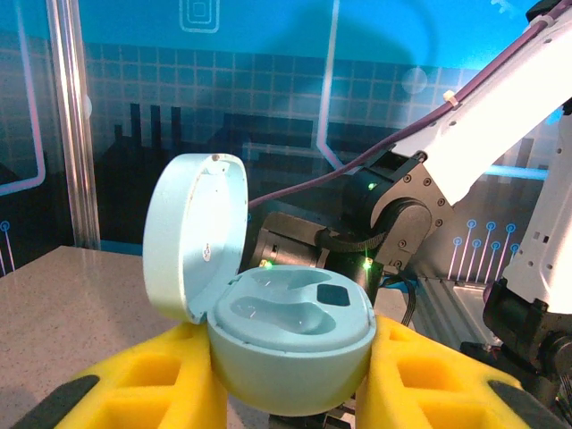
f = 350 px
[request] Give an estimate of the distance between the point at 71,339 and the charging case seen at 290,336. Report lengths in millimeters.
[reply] About 513 mm, straight-line.
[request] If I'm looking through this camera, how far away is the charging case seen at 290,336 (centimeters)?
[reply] The charging case seen at 290,336 sits about 6.8 cm away.
